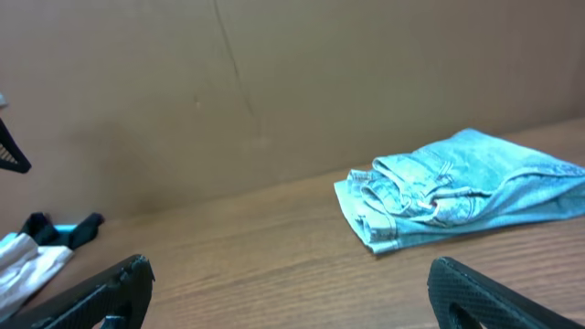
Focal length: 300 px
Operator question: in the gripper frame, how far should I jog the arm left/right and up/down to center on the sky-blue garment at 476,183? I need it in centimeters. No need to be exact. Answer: Right by 26 cm, down by 13 cm
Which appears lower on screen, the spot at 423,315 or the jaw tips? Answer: The spot at 423,315
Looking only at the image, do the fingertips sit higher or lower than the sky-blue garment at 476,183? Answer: Lower
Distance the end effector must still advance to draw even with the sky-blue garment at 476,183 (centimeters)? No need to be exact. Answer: ~30 cm
